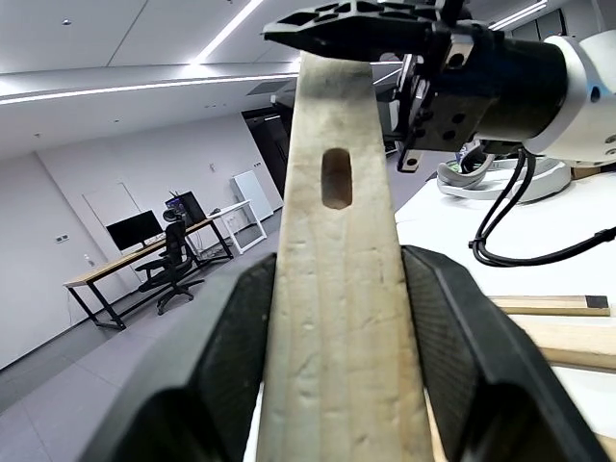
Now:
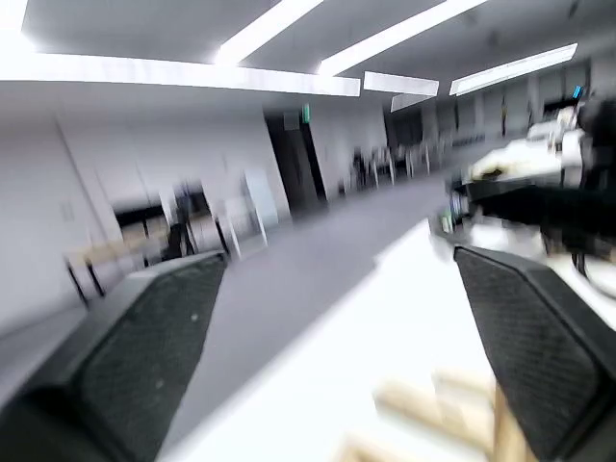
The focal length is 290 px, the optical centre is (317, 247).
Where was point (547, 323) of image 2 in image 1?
on the gripper
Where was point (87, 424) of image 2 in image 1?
on the gripper
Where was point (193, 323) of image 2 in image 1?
on the gripper
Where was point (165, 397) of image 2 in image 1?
on the gripper
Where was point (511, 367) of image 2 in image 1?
on the gripper
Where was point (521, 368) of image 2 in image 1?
on the gripper
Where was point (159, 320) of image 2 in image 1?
on the gripper
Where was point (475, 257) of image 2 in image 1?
on the gripper
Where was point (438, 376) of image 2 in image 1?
hidden
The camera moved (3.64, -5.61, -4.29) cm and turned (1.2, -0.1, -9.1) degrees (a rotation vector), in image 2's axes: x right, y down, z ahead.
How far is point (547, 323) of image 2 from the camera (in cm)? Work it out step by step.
In image 1: it moves with the camera, so can't triangulate
Estimated depth ≈ 5.8 cm
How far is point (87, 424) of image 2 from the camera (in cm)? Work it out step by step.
In image 1: it moves with the camera, so can't triangulate
Estimated depth ≈ 4.8 cm
